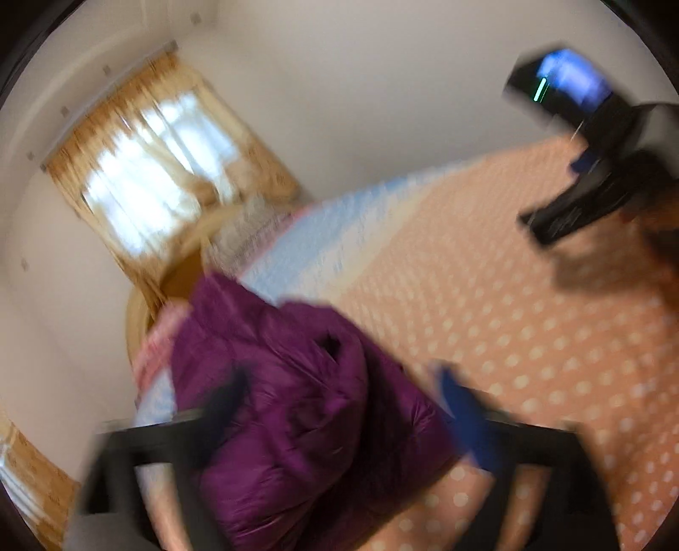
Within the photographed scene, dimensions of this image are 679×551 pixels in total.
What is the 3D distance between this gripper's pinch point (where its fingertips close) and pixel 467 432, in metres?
0.076

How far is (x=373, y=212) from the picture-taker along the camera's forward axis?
62.0cm

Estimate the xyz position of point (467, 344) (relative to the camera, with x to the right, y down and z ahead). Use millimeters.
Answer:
(102, 43, 191)

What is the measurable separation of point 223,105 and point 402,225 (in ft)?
6.326

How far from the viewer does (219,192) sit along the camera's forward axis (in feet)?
5.451

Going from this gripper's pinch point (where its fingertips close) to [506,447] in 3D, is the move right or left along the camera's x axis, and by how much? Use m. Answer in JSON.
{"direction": "right", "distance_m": 0.047}

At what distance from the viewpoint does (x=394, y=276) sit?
0.351 metres

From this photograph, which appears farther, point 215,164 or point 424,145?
point 215,164

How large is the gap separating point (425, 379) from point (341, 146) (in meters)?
2.039

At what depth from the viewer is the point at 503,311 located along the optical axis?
18.2 cm

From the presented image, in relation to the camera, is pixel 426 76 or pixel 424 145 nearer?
pixel 426 76

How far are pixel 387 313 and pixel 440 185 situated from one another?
34.1 centimetres

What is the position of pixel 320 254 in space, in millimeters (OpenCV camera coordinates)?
(-51, -95, 659)

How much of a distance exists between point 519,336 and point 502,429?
13.2cm

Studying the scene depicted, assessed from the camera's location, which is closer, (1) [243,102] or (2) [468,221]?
(2) [468,221]

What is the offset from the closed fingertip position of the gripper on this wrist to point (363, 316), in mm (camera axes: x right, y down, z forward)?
(30, -2, 203)

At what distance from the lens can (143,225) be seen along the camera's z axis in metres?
1.386

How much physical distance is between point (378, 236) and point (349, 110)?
1448 millimetres

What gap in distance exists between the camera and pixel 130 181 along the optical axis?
1280mm

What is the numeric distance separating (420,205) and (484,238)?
22.7 centimetres

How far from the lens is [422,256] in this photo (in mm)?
335

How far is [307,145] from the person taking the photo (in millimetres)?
1826

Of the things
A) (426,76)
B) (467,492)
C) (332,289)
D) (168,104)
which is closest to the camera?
(467,492)

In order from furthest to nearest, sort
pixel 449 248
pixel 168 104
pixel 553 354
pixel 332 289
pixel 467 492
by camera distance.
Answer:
pixel 168 104 > pixel 332 289 > pixel 449 248 > pixel 553 354 > pixel 467 492

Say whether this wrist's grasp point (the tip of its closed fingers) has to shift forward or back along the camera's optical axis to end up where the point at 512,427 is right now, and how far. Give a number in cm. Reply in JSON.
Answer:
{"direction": "back", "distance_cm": 7.4}

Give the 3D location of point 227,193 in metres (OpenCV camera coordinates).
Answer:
(-0.830, -0.714, 1.691)

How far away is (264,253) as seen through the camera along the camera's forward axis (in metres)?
1.299
